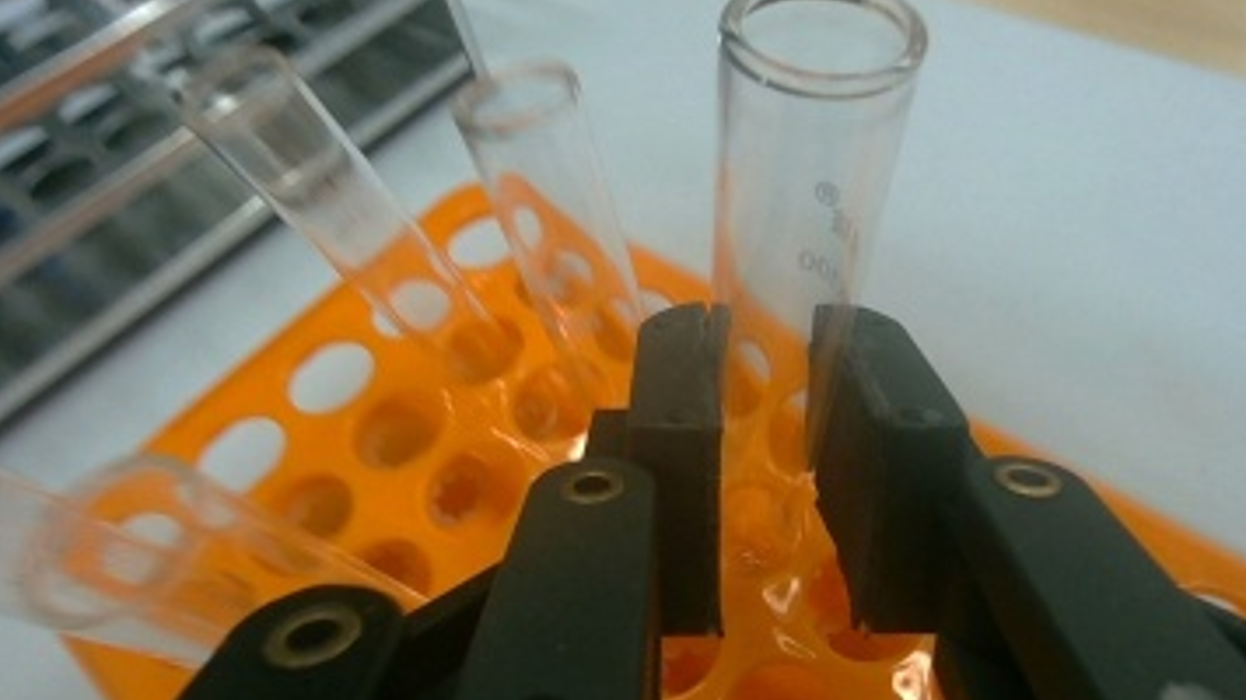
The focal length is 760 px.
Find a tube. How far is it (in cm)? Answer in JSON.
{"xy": [250, 106], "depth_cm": 9.6}
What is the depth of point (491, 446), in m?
0.14
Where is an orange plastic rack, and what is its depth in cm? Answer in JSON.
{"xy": [404, 453], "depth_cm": 14.5}
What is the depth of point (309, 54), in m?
0.24
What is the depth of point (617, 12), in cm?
30.9
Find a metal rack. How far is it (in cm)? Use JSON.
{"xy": [110, 208], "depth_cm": 21.2}
